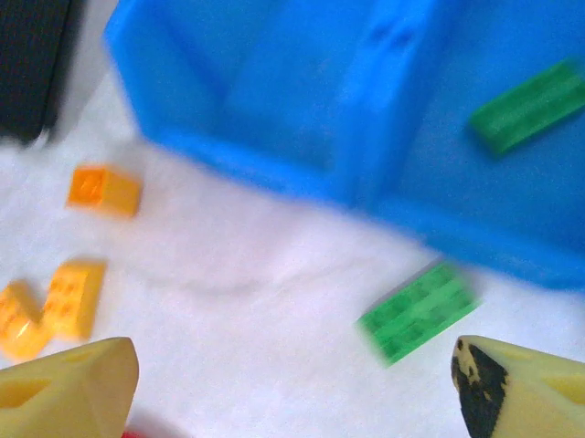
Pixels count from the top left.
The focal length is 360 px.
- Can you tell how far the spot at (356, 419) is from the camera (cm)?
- around 22.2 cm
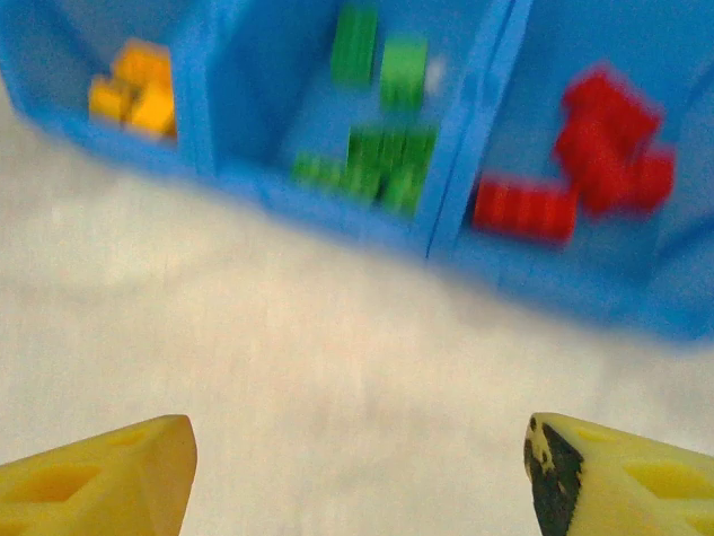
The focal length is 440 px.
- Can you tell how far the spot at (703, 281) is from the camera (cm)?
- around 23.5 cm
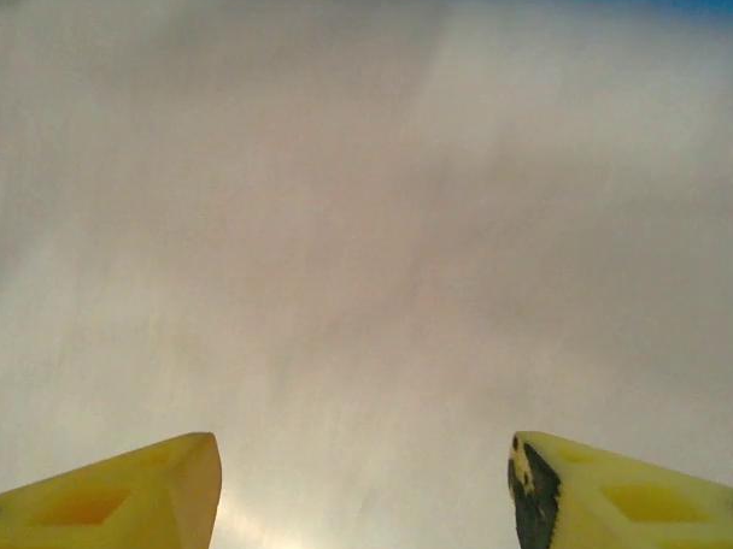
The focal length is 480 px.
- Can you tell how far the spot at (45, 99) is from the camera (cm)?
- around 37.0 cm
